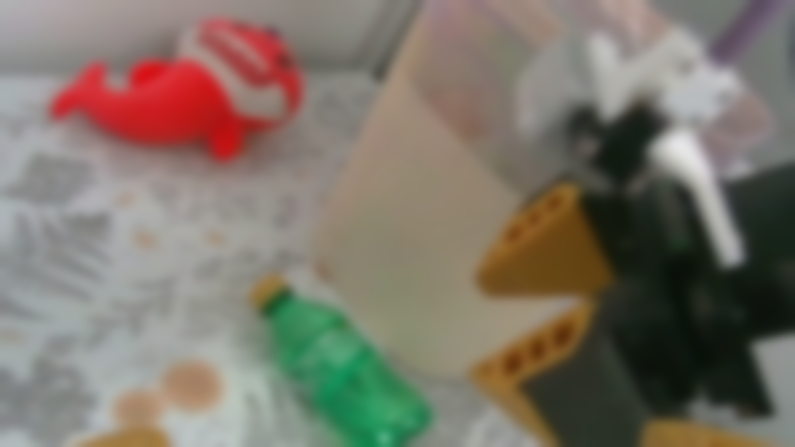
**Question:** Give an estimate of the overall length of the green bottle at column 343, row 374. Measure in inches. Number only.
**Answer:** 6.0

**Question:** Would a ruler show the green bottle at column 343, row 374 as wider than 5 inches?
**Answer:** Nope

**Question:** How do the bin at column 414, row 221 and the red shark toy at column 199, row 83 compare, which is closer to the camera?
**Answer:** bin

